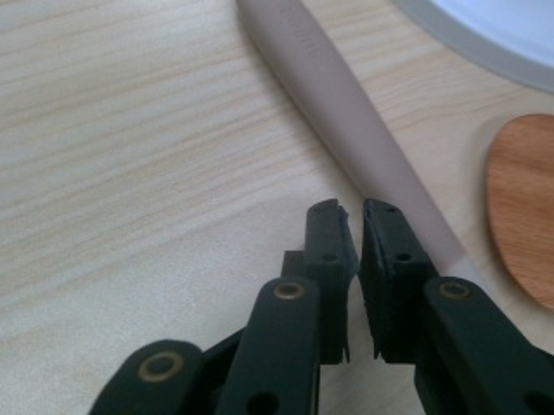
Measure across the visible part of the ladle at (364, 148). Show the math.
Actual span ~ 2.0 cm
Edge pixels: (339, 166), (389, 131)
Span in pixels = sqrt((389 - 339)**2 + (166 - 131)**2) = 61 px
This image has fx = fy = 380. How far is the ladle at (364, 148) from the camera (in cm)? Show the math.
Depth = focal length * actual span / span in pixels = 380 * 2.0 / 61 = 12.5 cm
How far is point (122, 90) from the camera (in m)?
0.125
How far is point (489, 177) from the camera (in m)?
0.129
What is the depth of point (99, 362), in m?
0.097
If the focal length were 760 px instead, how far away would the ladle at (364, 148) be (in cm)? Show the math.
Depth = focal length * actual span / span in pixels = 760 * 2.0 / 61 = 24.9 cm
